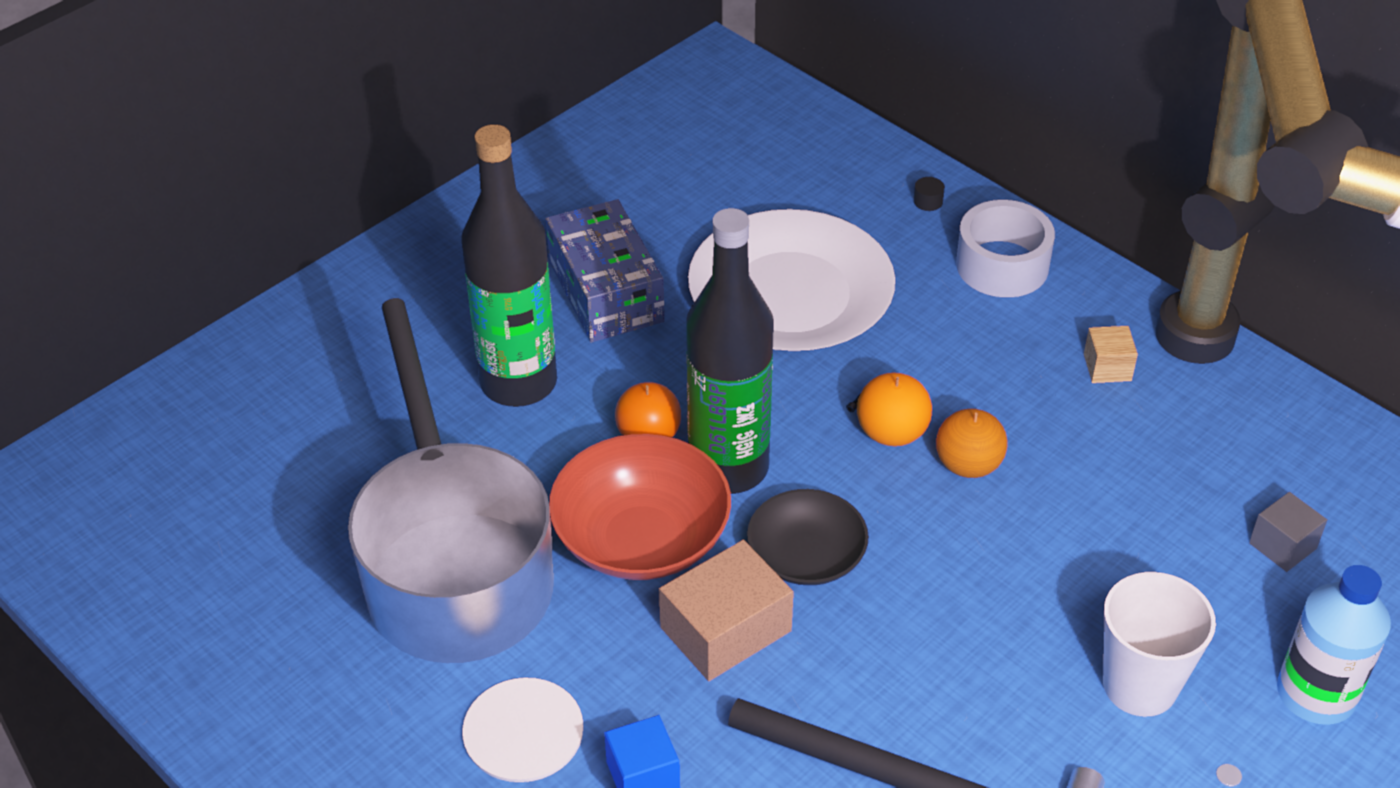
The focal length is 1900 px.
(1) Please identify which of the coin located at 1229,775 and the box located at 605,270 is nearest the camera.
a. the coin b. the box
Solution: a.
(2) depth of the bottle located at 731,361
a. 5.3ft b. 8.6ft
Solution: a.
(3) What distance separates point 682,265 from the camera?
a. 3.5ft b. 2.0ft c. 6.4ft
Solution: c.
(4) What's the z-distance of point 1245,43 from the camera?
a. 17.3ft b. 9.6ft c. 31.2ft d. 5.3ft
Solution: d.
